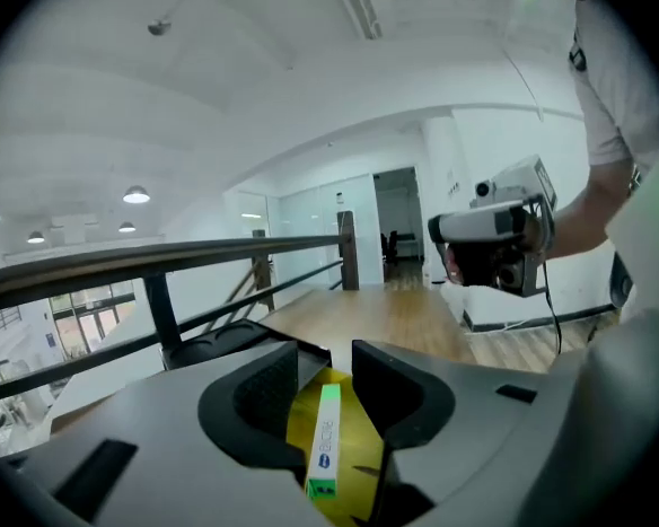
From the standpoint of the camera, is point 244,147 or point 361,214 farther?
point 361,214

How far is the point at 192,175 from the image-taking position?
1906 millimetres

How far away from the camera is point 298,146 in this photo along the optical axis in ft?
4.21

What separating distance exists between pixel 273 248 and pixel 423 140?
8.579 feet

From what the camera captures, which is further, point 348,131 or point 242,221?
point 242,221

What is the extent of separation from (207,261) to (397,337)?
50.6cm

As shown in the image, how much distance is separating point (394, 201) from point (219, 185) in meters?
3.73

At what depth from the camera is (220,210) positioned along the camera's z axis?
1.95m

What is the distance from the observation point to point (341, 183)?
2.53 m

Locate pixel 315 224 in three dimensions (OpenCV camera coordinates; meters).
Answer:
(-0.239, -0.676, 2.851)

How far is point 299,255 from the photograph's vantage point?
306.8 centimetres

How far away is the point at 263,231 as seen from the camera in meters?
1.74

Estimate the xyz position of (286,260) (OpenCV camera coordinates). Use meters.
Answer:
(-0.834, -0.064, 3.202)

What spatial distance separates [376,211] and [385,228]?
6.235ft

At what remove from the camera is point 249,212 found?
8.527 feet

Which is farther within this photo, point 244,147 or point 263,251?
point 244,147

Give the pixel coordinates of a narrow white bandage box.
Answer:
[325,438]

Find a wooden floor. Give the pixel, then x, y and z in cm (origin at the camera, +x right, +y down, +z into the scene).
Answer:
(404, 310), at (22.1, 14.0, 47.2)

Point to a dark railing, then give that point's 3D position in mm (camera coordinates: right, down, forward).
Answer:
(166, 260), at (-355, -6, 283)

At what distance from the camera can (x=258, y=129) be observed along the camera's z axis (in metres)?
1.35
